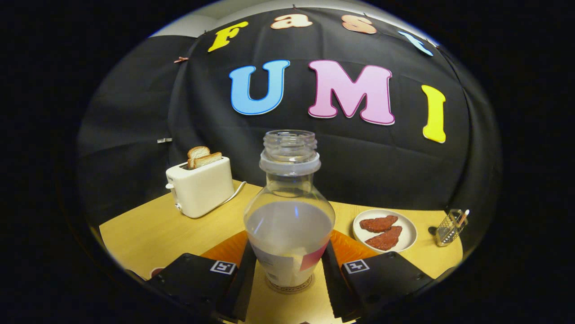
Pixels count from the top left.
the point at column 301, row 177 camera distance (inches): 3.2
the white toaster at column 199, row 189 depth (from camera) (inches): 14.2
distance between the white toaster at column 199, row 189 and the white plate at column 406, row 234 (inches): 23.6
